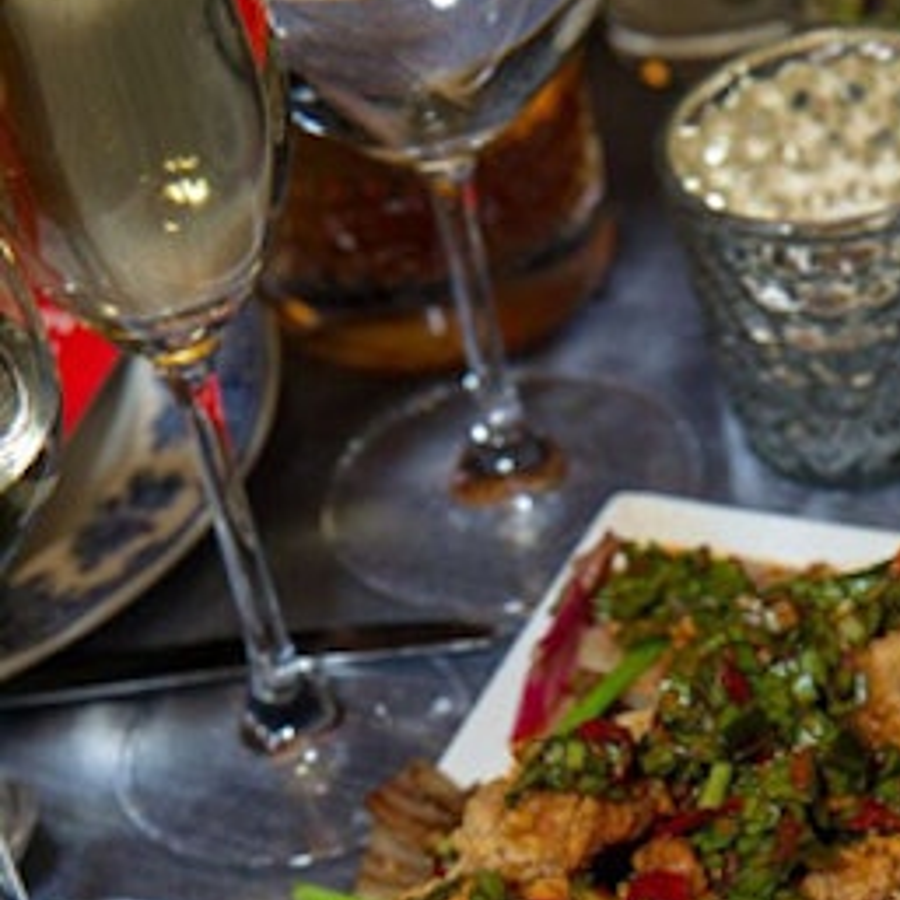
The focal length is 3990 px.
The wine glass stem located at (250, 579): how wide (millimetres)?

Best guess: 8 mm.

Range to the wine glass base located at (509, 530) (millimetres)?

It's roughly 838 mm from the lens.

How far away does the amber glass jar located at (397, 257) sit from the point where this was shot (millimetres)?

About 860 mm.

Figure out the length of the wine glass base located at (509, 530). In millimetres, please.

Looks like 79 mm.

